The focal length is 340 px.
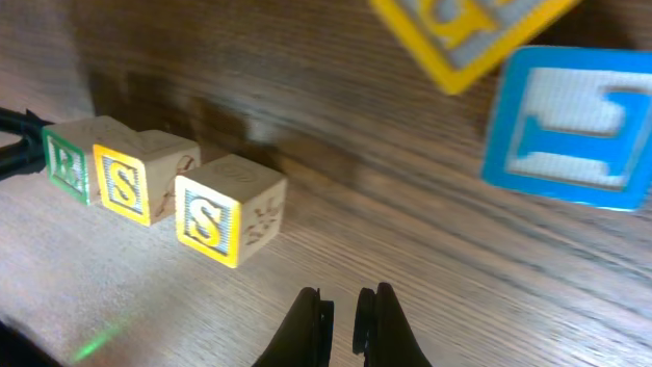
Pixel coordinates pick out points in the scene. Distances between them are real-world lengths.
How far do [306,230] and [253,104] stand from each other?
57mm

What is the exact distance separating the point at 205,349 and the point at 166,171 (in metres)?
0.135

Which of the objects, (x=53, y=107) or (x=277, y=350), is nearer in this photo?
(x=277, y=350)

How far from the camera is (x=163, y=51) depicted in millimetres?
146

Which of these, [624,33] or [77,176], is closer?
[624,33]

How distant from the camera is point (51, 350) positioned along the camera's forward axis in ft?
1.131

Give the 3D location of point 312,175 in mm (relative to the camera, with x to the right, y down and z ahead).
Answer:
(-5, -3, 134)

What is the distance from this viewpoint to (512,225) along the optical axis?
0.108 m

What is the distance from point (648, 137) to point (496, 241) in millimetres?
56

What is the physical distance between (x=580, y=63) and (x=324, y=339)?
0.078 m

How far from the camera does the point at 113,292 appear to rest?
0.242m

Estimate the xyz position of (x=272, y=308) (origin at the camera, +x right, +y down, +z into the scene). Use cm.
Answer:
(-2.7, 6.3, 17.1)

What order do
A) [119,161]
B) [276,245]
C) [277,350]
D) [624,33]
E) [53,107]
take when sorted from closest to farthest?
[277,350] → [624,33] → [119,161] → [276,245] → [53,107]

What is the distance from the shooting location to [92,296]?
261 millimetres

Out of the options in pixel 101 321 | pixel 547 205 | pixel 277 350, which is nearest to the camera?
pixel 277 350

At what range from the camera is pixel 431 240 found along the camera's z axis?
12.1cm

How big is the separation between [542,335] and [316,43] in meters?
0.127

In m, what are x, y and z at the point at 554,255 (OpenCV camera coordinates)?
(0.072, 0.022, 0.105)

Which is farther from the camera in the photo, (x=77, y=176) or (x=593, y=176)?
(x=77, y=176)

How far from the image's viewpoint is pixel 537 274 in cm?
10.9

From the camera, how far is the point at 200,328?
8.16 inches

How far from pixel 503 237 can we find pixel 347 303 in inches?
2.80

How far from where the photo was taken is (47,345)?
34.5 cm
